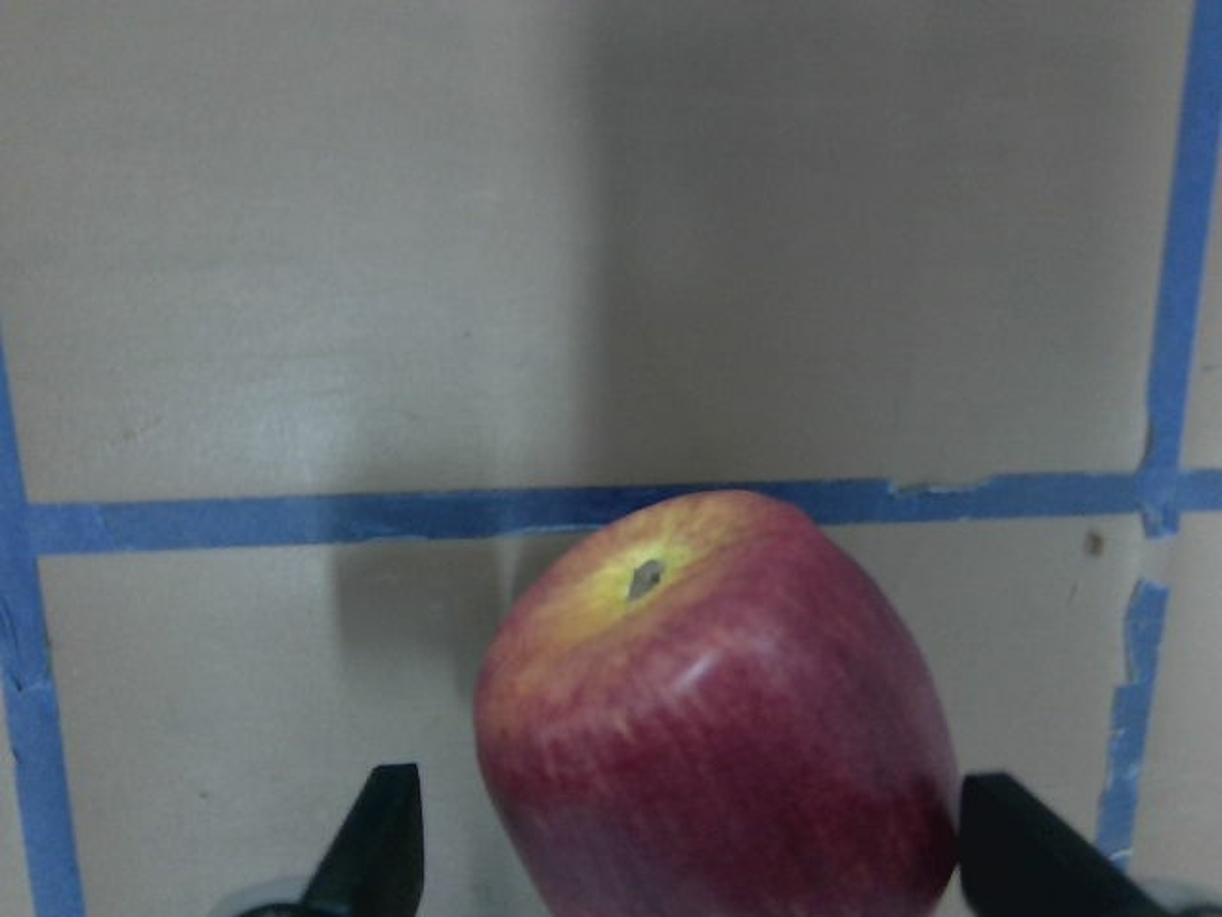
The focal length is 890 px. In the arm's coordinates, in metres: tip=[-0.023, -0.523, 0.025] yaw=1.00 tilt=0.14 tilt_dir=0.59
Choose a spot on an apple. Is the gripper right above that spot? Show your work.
Apple: pixel (715, 740)
Spot straight below the gripper: (684, 779)
Error right in the picture: about -0.002 m
Error up in the picture: about 0.023 m
Picture right, in the arm's axes = (cos(yaw), sin(yaw)) = (cos(1.00), sin(1.00)) = (0.540, 0.841)
Picture up, in the arm's axes = (-sin(yaw), cos(yaw)) = (-0.841, 0.540)
Move = error right * picture right + error up * picture up = -0.002 * (0.540, 0.841) + 0.023 * (-0.841, 0.540) = (-0.020, 0.011) m
Target = tip + move = (-0.023, -0.523) + (-0.020, 0.011) = (-0.043, -0.512) m
Length of the move = sqrt((-0.020)^2 + 0.011^2) = 0.023 m
Lined up (within 0.02 m)? 0.023 >= 0.02, so no
